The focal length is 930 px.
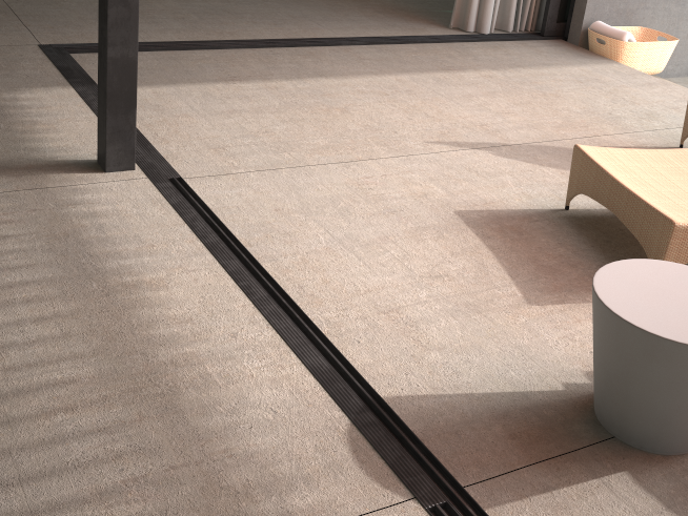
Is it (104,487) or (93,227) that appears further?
(93,227)

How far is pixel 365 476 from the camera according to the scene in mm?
2313

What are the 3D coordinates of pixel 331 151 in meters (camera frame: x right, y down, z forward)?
(-0.06, -0.50, 4.32)

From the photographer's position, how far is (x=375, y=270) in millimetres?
3309

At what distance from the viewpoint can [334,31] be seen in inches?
251

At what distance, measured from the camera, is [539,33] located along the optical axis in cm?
704

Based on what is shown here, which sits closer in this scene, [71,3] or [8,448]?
[8,448]

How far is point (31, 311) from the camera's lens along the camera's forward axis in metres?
2.81

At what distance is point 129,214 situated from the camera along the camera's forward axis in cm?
346

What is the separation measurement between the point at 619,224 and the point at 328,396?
1.86 m

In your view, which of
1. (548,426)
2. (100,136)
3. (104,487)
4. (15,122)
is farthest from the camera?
(15,122)

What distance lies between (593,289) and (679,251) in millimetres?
963

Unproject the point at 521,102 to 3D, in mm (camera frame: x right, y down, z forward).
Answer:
(1042, -913, 5371)

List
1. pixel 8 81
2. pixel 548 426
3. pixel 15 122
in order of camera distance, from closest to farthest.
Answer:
1. pixel 548 426
2. pixel 15 122
3. pixel 8 81

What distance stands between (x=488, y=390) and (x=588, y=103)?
325 cm

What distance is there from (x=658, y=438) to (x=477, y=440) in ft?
1.58

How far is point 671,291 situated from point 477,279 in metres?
0.91

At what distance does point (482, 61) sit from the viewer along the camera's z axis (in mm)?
6135

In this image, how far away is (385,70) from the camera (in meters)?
5.66

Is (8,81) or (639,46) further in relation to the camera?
(639,46)

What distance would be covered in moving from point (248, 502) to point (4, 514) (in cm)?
52

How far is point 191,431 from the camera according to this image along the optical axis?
2401 millimetres

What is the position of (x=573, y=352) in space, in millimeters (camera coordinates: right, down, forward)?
(728, 298, 2954)
